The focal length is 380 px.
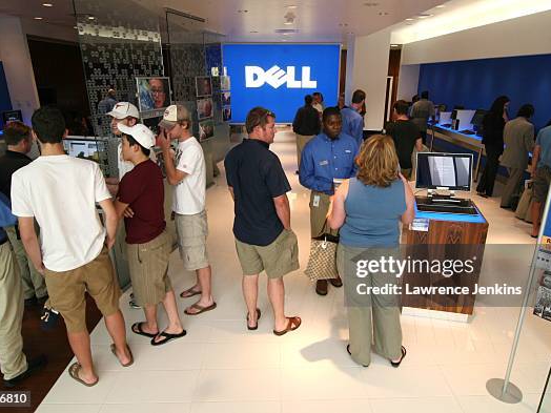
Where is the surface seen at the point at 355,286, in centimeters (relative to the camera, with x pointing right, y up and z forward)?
(53, -52, 249)

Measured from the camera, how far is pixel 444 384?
2470mm

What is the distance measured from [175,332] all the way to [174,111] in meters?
1.69

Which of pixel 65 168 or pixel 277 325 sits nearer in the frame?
pixel 65 168

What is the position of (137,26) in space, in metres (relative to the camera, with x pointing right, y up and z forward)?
(-1.33, 1.73, 3.70)

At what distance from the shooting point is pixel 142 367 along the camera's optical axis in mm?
2666

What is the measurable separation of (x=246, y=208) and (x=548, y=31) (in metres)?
5.75

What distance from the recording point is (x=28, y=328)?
309cm

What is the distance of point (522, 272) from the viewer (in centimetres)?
388

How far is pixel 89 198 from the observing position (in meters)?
2.16

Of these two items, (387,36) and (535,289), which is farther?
(387,36)

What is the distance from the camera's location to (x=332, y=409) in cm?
230

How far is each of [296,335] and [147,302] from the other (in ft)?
3.75

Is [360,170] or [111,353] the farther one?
[111,353]

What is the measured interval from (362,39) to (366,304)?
8220 mm

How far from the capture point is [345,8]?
199 inches

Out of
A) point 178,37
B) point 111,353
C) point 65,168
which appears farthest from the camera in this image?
point 178,37

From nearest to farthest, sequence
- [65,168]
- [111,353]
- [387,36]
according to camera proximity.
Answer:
[65,168] → [111,353] → [387,36]

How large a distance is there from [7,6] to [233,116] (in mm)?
5271

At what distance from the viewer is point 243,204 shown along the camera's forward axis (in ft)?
8.78

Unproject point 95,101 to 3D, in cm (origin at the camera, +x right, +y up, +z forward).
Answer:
(-145, 85, 311)

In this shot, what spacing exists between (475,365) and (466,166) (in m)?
1.52

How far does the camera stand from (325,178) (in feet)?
11.0
